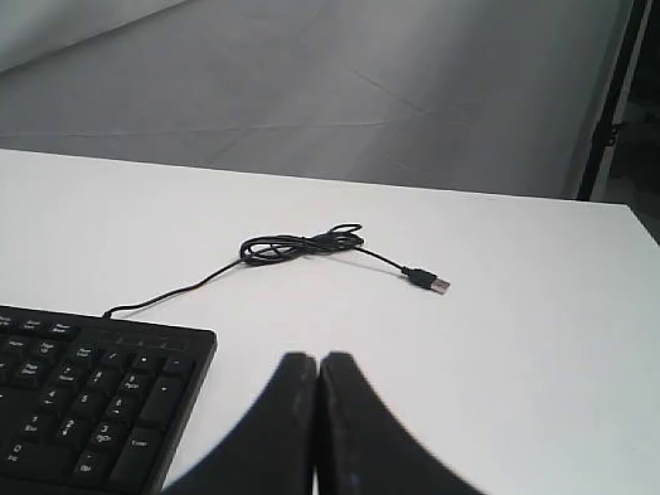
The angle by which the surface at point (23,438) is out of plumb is 86°.
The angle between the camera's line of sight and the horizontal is 30°.
